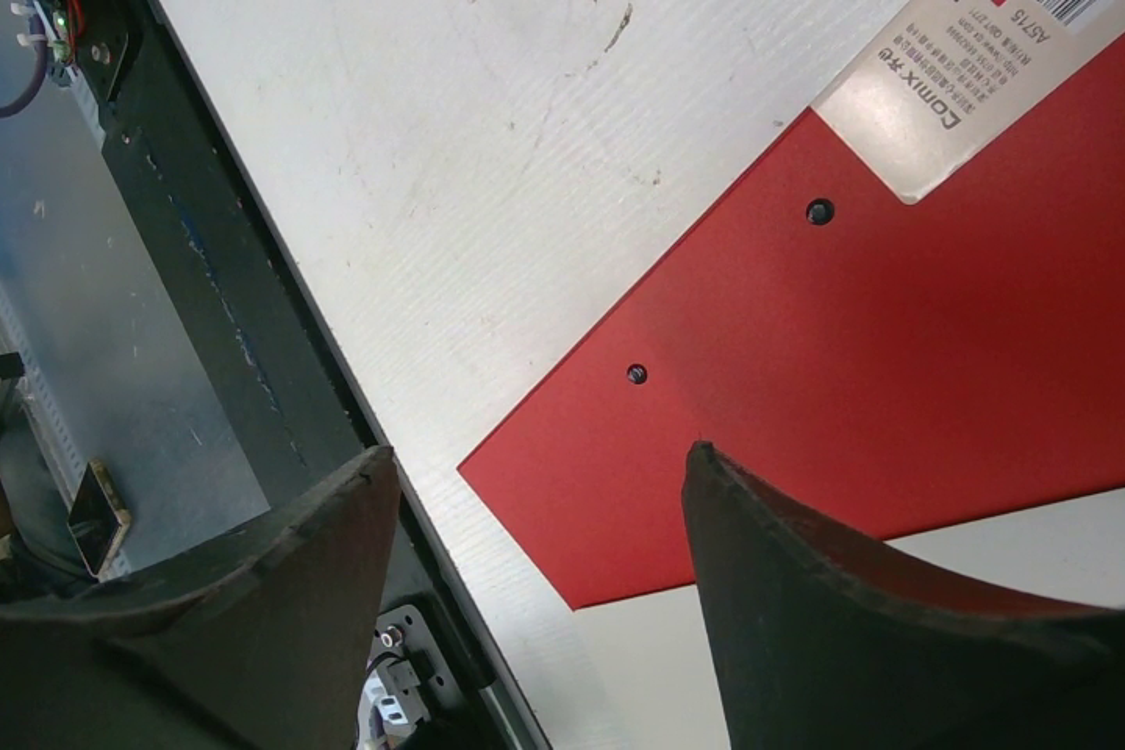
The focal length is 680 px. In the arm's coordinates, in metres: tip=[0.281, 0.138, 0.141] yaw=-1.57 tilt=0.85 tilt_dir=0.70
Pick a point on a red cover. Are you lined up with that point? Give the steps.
Red cover: at (932, 355)
Going straight down, the gripper lands at: (727, 364)
Gap right in the picture ≈ 0.061 m
Gap up in the picture ≈ 0.012 m
Picture right, in the arm's axes = (cos(yaw), sin(yaw)) = (cos(-1.57), sin(-1.57)) = (0.001, -1.000)
Picture up, in the arm's axes = (-sin(yaw), cos(yaw)) = (1.000, 0.001)
Move = gap right * picture right + gap up * picture up = 0.061 * (0.001, -1.000) + 0.012 * (1.000, 0.001) = (0.012, -0.061) m
Goal = tip + move = (0.281, 0.138) + (0.012, -0.061) = (0.293, 0.077) m
Distance to move = sqrt(0.012^2 + (-0.061)^2) = 0.062 m
Lined up (within 0.02 m)? 0.062 >= 0.02, so no
